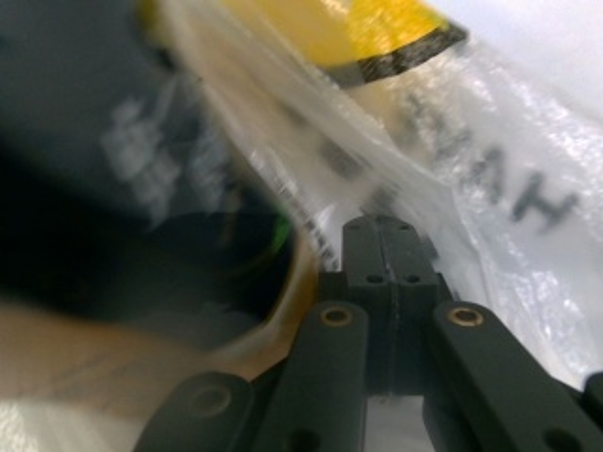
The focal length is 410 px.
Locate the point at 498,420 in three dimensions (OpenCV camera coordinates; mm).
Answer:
(24, 24, 48)

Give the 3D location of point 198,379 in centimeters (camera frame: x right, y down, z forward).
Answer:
(-1.5, 2.2, 6.0)

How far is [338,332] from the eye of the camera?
2.61 inches

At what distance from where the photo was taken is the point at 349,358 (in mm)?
60

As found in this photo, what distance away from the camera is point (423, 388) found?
77 millimetres

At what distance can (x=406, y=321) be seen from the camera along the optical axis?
7.8 cm

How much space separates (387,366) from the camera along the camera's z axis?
0.08m

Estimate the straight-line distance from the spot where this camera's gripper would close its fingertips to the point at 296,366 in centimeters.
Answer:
5.7

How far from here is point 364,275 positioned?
8.2cm

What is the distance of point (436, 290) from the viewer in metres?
0.08

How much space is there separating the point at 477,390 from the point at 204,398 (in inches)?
1.47

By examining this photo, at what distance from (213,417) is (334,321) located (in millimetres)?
26

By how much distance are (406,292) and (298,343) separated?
0.03 m

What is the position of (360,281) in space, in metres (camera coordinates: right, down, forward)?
(0.012, 0.011, 0.080)

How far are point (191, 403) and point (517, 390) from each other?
44 mm

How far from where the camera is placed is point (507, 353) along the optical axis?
59 mm

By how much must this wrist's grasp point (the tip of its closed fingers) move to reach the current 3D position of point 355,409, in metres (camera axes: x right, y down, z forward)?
(-0.012, 0.017, -0.060)

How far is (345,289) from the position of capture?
8.3 centimetres
